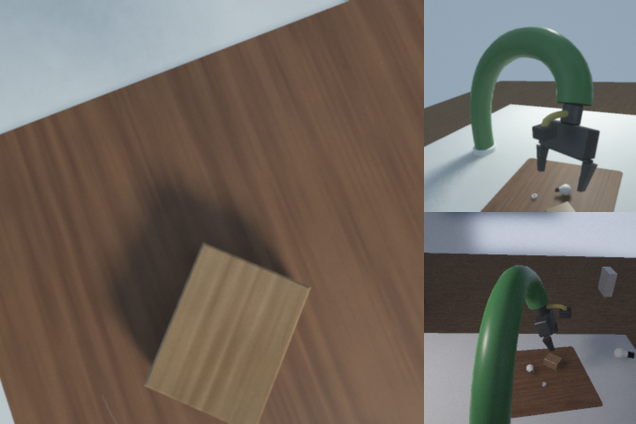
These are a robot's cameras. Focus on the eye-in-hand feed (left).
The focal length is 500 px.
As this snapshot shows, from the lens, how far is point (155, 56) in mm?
228

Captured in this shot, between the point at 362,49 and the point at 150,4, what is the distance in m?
0.100

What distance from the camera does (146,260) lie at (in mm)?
217

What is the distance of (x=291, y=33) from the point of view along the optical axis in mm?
229

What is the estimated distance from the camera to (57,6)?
0.758ft

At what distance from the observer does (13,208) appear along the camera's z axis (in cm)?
21.9

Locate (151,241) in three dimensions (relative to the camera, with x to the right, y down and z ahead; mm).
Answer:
(-27, 13, 218)

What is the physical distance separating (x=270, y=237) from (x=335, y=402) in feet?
0.242

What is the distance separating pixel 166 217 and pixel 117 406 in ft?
0.273

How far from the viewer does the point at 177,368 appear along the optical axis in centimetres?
18.2

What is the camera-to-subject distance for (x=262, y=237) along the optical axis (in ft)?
0.716

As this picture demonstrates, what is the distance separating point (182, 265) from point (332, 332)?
0.070m

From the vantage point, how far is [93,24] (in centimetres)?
23.0

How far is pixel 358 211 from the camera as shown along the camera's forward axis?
0.721 ft

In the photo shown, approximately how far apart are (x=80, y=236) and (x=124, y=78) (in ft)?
0.244

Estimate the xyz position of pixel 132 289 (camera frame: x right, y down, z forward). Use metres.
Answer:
(-0.035, 0.034, 0.215)

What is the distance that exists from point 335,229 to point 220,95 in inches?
3.10

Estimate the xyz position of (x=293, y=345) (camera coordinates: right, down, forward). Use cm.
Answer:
(3.4, 5.7, 21.3)
